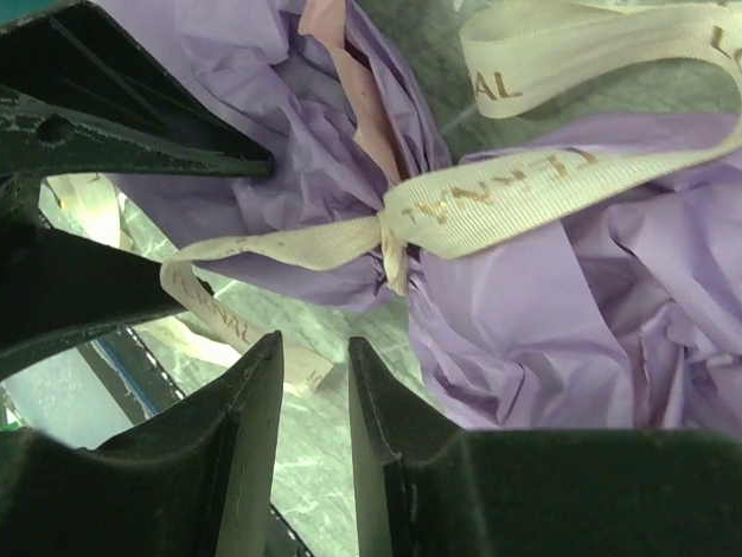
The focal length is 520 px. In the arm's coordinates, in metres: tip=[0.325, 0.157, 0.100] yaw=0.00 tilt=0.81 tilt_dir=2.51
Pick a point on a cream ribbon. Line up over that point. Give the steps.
Cream ribbon: at (542, 46)
Going straight down, the gripper lands at: (399, 294)
Gap right in the image: about 0.031 m
Gap up in the image: about 0.079 m
Image right, in the arm's axes = (cos(yaw), sin(yaw)) = (cos(0.00), sin(0.00)) = (1.000, 0.000)
Image up, in the arm's axes = (-sin(yaw), cos(yaw)) = (0.000, 1.000)
Move = gap right * image right + gap up * image up = 0.031 * (1.000, 0.000) + 0.079 * (0.000, 1.000) = (0.031, 0.079) m
Target = tip + move = (0.325, 0.157) + (0.031, 0.079) = (0.356, 0.236) m
Distance to move = sqrt(0.031^2 + 0.079^2) = 0.085 m
Lined up to begin with (within 0.02 m)? 0.085 >= 0.02, so no
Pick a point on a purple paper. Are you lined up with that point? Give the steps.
Purple paper: at (635, 319)
Going straight down, the gripper lands at: (399, 294)
Gap right in the image: about 0.071 m
Gap up in the image: about 0.009 m (measured parallel to the ground, though from here the point appears below the landing spot)
Image right, in the arm's axes = (cos(yaw), sin(yaw)) = (cos(0.00), sin(0.00)) = (1.000, 0.000)
Image up, in the arm's axes = (-sin(yaw), cos(yaw)) = (0.000, 1.000)
Move = gap right * image right + gap up * image up = 0.071 * (1.000, 0.000) + 0.009 * (0.000, 1.000) = (0.071, 0.009) m
Target = tip + move = (0.325, 0.157) + (0.071, 0.009) = (0.396, 0.166) m
Distance to move = sqrt(0.071^2 + 0.009^2) = 0.072 m
Lined up (within 0.02 m)? 0.072 >= 0.02, so no
